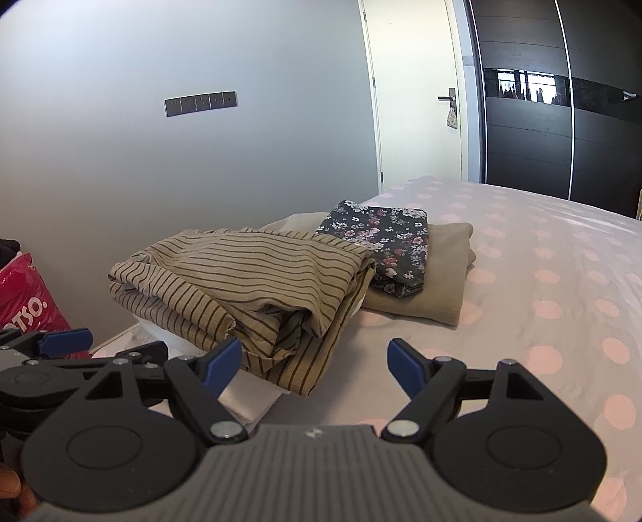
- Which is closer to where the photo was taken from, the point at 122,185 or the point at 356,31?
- The point at 122,185.
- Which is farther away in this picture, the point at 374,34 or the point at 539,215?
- The point at 374,34.
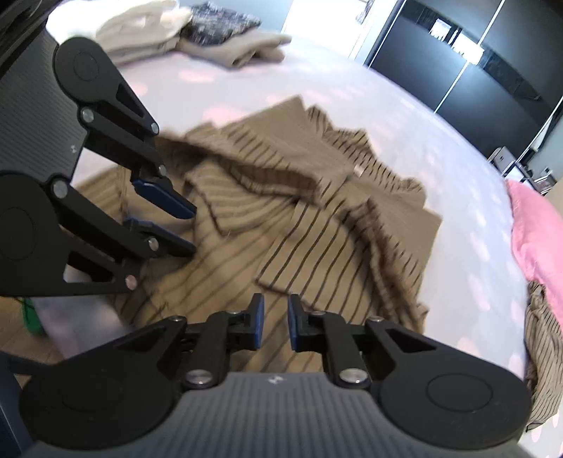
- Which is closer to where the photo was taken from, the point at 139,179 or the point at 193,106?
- The point at 139,179.
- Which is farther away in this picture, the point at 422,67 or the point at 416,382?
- The point at 422,67.
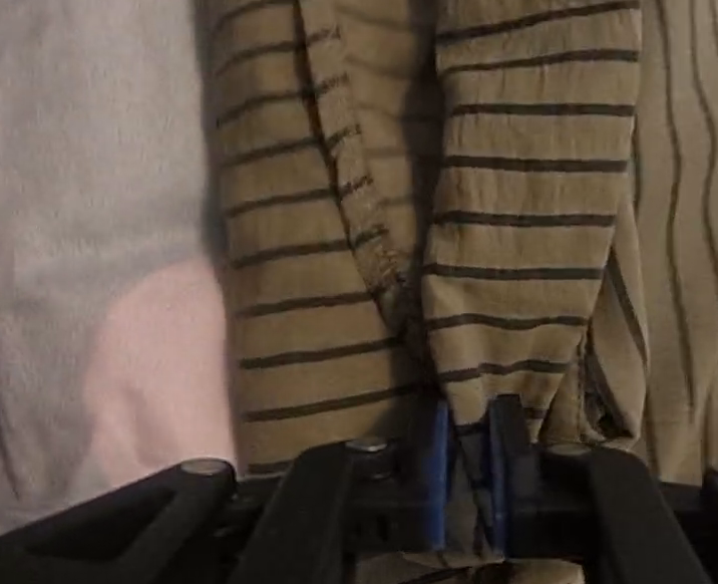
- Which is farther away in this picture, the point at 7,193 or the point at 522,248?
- The point at 7,193.
